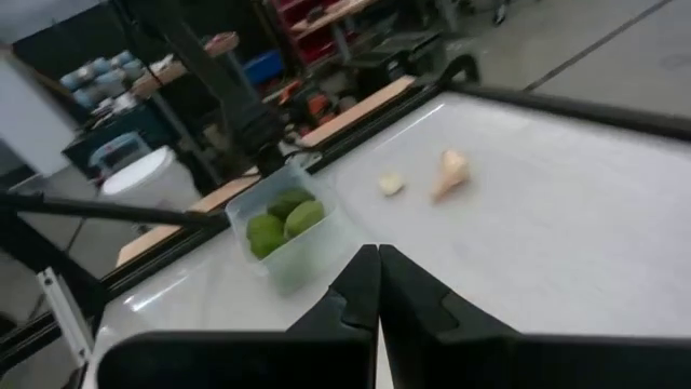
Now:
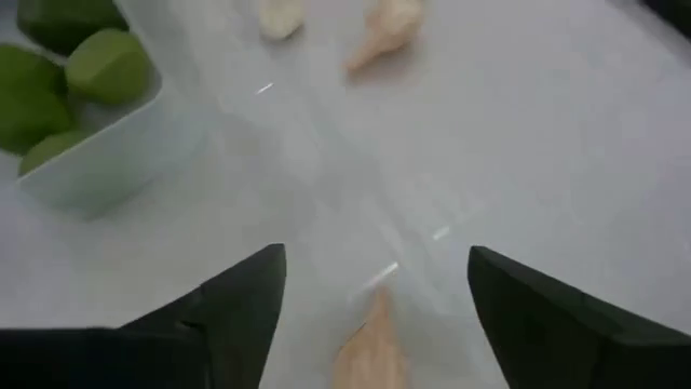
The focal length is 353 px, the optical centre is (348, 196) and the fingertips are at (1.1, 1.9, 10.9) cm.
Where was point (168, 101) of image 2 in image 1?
[338, 216]
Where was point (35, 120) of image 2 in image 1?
[271, 241]
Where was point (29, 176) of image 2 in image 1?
[264, 260]
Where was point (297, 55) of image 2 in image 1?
[403, 198]
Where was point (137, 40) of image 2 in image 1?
[320, 203]
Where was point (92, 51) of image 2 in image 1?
[299, 210]
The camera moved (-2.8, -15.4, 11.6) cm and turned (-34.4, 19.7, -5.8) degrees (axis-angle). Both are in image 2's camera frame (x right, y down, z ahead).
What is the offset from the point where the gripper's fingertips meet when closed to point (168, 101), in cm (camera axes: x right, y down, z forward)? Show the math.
In image 1: (338, 216)
Lens distortion: small
Without the rotation = (338, 216) rotated by (34.4, -19.7, 5.8) degrees = (203, -37)
Shift in y = -37 - 101 = -138 px
Pixels from centre = -37 - 196 = -233 px
Depth = (focal length · move down - pixels from centre · move ahead) / shift = (353 · (-15.4) - (-233) · 11.6) / (-138) = (-5436.2 - (-2702.8)) / (-138) = -2733.4 / (-138) = 19.8 cm
Right of the camera = (x - centre x) · depth / focal length = (168 - 348) · 19.8 / 353 = -10.1 cm
Down from the camera = (y - centre y) · depth / focal length = (101 - 196) · 19.8 / 353 = -5.3 cm
From the fingertips = (right, down, depth) - fingertips = (-10.1, -5.3, 19.8) - (1.1, 1.9, 10.9) = (-11.2, -7.2, 8.9) cm
Between the fingers? no
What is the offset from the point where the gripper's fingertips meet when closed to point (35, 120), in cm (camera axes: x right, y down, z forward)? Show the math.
In image 1: (271, 241)
Lens distortion: small
Without the rotation = (271, 241) rotated by (34.4, -19.7, 5.8) degrees = (109, -18)
Shift in y = -18 - 120 = -138 px
Pixels from centre = -18 - 196 = -214 px
Depth = (focal length · move down - pixels from centre · move ahead) / shift = (353 · (-15.4) - (-214) · 11.6) / (-138) = (-5436.2 - (-2482.4)) / (-138) = -2953.8 / (-138) = 21.4 cm
Right of the camera ≈ -19.2 cm
Down from the camera ≈ -4.7 cm
From the fingertips = (right, down, depth) - fingertips = (-19.2, -4.7, 21.4) - (1.1, 1.9, 10.9) = (-20.3, -6.6, 10.5) cm
Between the fingers? no
